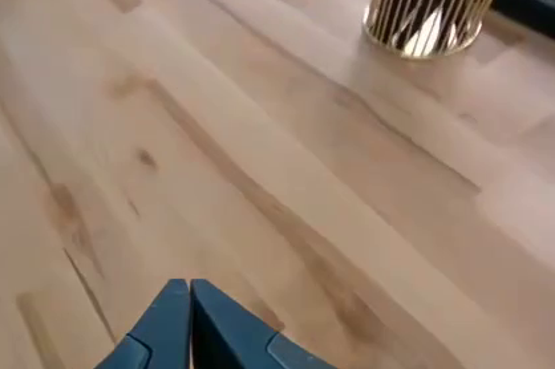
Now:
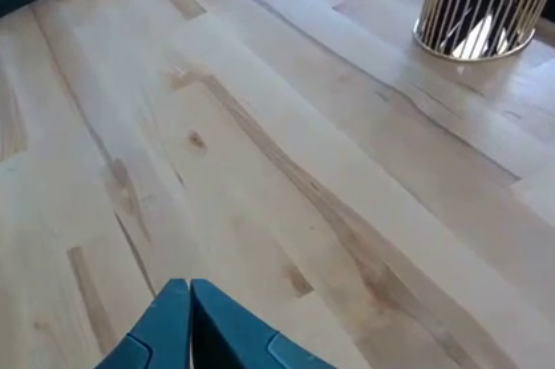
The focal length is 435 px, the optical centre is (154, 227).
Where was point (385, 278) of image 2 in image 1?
[357, 308]
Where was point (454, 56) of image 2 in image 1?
[407, 52]
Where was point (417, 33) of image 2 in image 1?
[367, 26]
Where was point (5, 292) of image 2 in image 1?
out of view
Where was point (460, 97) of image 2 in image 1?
[415, 99]
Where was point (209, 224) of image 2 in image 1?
[168, 258]
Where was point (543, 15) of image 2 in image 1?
[492, 4]
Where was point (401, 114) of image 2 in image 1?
[359, 120]
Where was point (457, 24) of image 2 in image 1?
[411, 14]
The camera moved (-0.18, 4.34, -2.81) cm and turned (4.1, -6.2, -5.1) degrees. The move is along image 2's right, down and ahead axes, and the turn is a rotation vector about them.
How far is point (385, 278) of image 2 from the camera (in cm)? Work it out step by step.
In image 1: (357, 308)
Lens distortion: small
Without the rotation = (357, 308) rotated by (-4.1, 6.2, 5.1) degrees = (412, 368)
Parallax in y = 368 − 278 = 90 px
Pixels from centre = 368 − 227 = 141 px
Depth = (focal length × move down − pixels from centre × move ahead) / parallax = (435 × 4.34 − 141 × (-2.81)) / 90 = (1887.9 − (-396.21)) / 90 = 2284.11 / 90 = 25.4 cm
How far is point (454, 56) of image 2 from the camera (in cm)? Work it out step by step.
In image 1: (407, 52)
Lens distortion: small
Without the rotation = (407, 52) rotated by (-4.1, 6.2, 5.1) degrees = (481, 102)
Parallax in y = 102 − 56 = 46 px
Pixels from centre = 102 − 227 = -125 px
Depth = (focal length × move down − pixels from centre × move ahead) / parallax = (435 × 4.34 − (-125) × (-2.81)) / 46 = (1887.9 − 351.25) / 46 = 1536.65 / 46 = 33.4 cm
